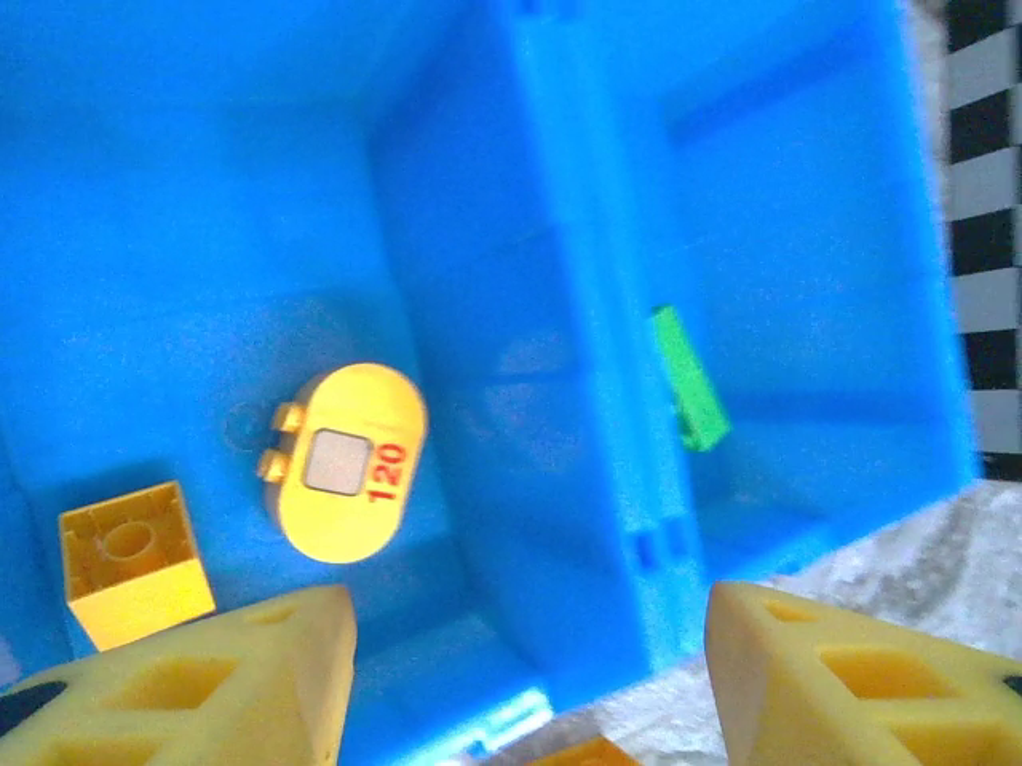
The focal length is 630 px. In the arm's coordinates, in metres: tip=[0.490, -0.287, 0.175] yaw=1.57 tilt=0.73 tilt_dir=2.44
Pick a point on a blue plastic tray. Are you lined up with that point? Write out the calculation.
Blue plastic tray: pixel (261, 195)
Spot straight below the gripper: (342, 526)
Gap right in the picture ~ -0.024 m
Gap up in the picture ~ 0.111 m
Picture right, in the arm's axes = (cos(yaw), sin(yaw)) = (cos(1.57), sin(1.57)) = (0.001, 1.000)
Picture up, in the arm's axes = (-sin(yaw), cos(yaw)) = (-1.000, 0.001)
Move = gap right * picture right + gap up * picture up = -0.024 * (0.001, 1.000) + 0.111 * (-1.000, 0.001) = (-0.111, -0.024) m
Target = tip + move = (0.490, -0.287) + (-0.111, -0.024) = (0.379, -0.311) m
Length of the move = sqrt((-0.111)**2 + (-0.024)**2) = 0.114 m
Lined up (within 0.02 m)? 0.114 >= 0.02, so no
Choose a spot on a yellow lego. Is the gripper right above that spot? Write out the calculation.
Yellow lego: pixel (136, 583)
Spot straight below the gripper: (342, 526)
Gap right in the picture ~ -0.055 m
Gap up in the picture ~ -0.012 m
Picture right, in the arm's axes = (cos(yaw), sin(yaw)) = (cos(1.57), sin(1.57)) = (0.001, 1.000)
Picture up, in the arm's axes = (-sin(yaw), cos(yaw)) = (-1.000, 0.001)
Move = gap right * picture right + gap up * picture up = -0.055 * (0.001, 1.000) + (-0.012) * (-1.000, 0.001) = (0.012, -0.055) m
Target = tip + move = (0.490, -0.287) + (0.012, -0.055) = (0.502, -0.342) m
Length of the move = sqrt(0.012**2 + (-0.055)**2) = 0.056 m
Lined up (within 0.02 m)? 0.056 >= 0.02, so no
